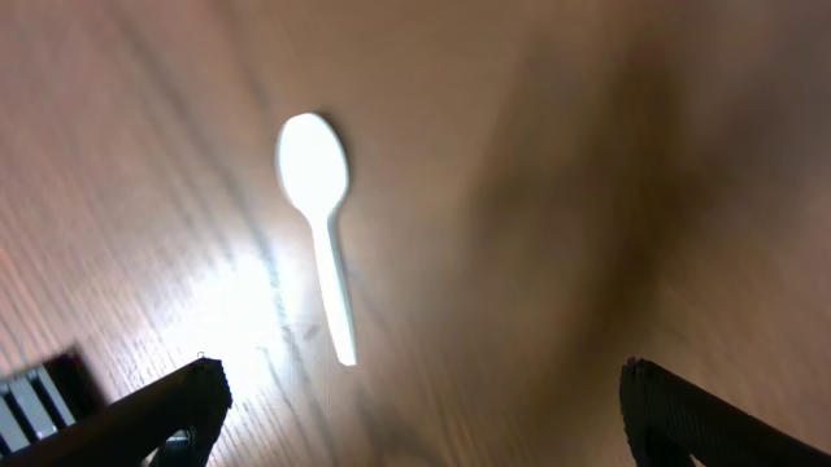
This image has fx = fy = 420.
Tell me how far the end effector's fingertips are from the spoon located at (313, 174).
Answer:
8 inches
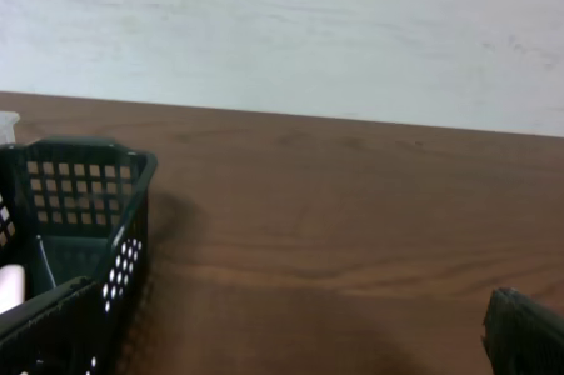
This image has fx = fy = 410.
Tell me how far the end effector's fingertips are from the basket located at (40, 208).
Answer:
12 inches
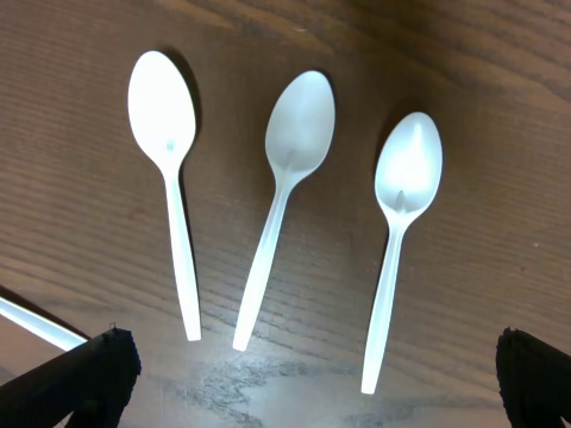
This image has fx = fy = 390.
Tell me how far the end effector's fingertips are from the white plastic spoon located at (159, 101).
Answer:
7 inches
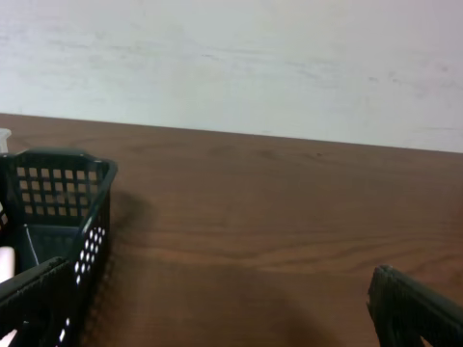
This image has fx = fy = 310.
Tell me how far the end effector's fingertips are from the basket located at (26, 202).
Answer:
12 inches
